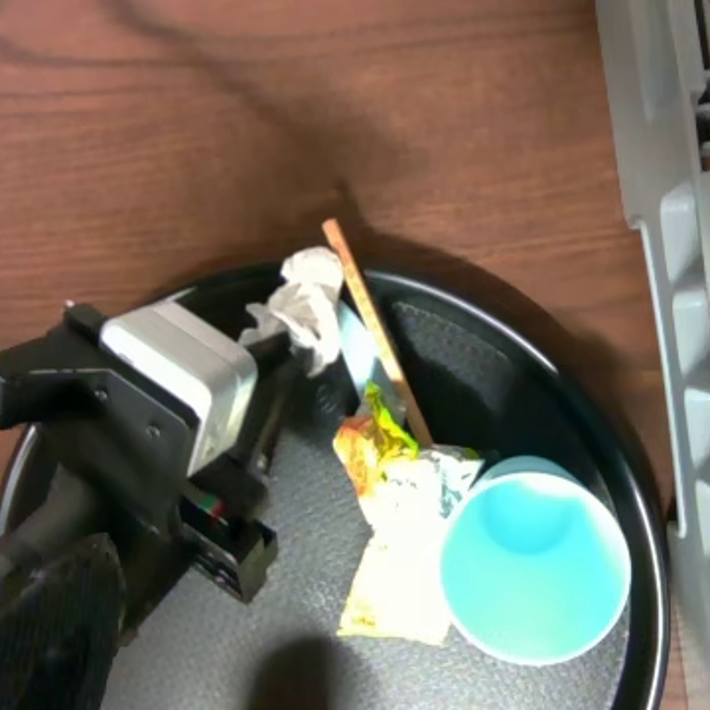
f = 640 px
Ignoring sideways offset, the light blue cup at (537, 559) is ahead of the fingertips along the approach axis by 0.174m.
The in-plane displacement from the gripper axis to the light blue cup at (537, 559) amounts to 0.044m right and 0.154m down.
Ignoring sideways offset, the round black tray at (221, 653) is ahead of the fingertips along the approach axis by 0.179m.
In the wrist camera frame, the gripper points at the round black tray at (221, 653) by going down.
